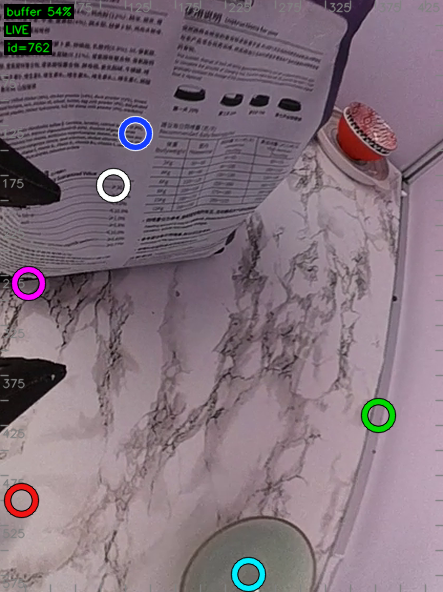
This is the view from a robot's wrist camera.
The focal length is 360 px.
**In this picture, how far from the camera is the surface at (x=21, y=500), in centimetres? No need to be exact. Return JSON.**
{"value_cm": 22}

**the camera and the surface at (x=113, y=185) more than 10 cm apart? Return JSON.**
{"value": true}

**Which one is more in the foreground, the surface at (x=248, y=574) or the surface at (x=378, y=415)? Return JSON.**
{"value": "surface at (x=248, y=574)"}

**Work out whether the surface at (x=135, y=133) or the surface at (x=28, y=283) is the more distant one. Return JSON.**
{"value": "surface at (x=28, y=283)"}

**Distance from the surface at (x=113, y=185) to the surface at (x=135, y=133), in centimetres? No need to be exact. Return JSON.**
{"value_cm": 4}

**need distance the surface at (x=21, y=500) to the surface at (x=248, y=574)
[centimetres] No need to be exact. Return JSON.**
{"value_cm": 20}

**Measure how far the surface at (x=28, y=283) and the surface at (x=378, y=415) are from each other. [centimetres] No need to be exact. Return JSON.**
{"value_cm": 43}

